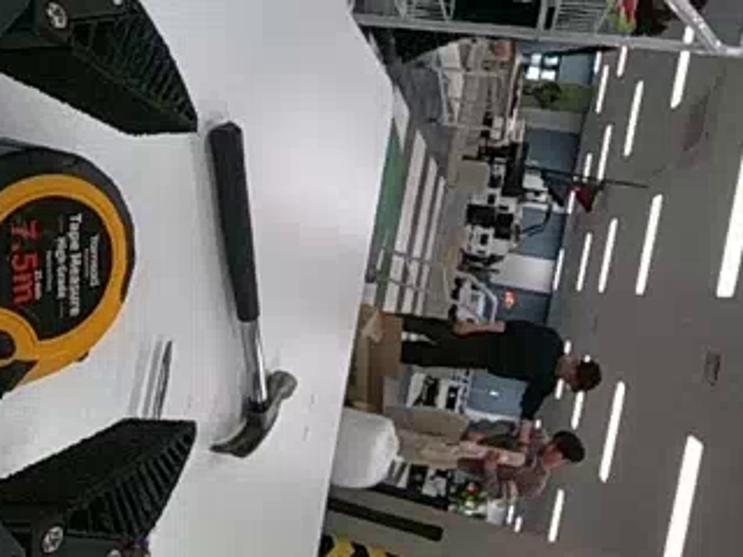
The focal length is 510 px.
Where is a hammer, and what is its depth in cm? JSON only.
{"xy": [275, 386], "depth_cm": 43.0}
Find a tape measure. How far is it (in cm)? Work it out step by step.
Pixel: (49, 226)
Edge pixels: (47, 375), (49, 150)
Size in pixels = √((49 − 47)² + (375 − 150)²) = 225 px
Real size ≈ 7.3 cm
Depth = focal length × real size / size in pixels = 510 × 7.3 / 225 = 16.5 cm
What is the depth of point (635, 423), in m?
5.61
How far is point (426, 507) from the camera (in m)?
2.93
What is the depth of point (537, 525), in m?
9.79
